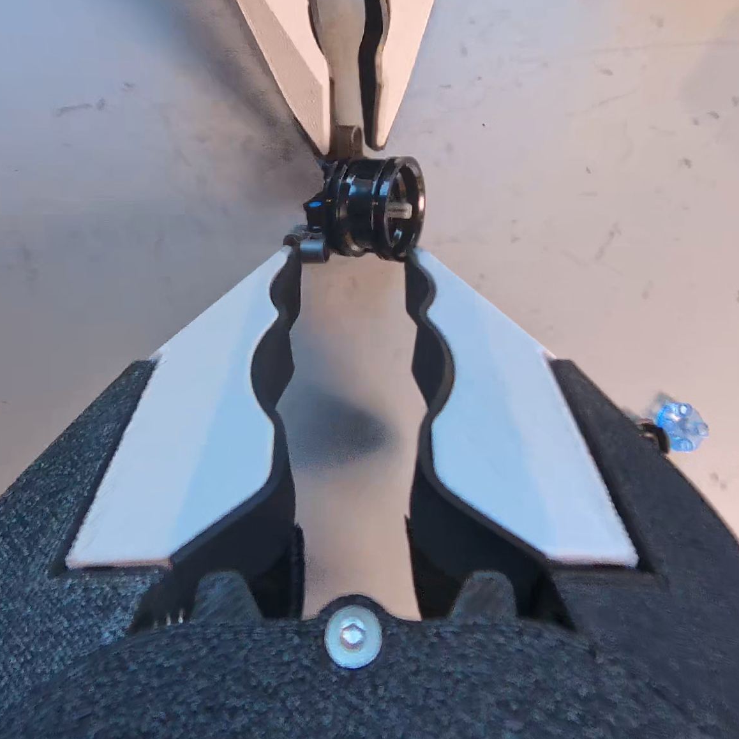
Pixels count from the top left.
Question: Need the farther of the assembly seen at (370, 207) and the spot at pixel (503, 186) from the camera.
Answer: the spot at pixel (503, 186)

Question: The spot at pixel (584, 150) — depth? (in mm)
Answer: 185 mm

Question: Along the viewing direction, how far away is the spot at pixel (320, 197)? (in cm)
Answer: 14.3 cm

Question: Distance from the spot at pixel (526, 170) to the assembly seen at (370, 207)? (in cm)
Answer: 7.6 cm

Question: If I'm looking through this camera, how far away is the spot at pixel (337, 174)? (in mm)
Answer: 140 mm

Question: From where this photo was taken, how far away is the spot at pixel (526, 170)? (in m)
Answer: 0.180 m

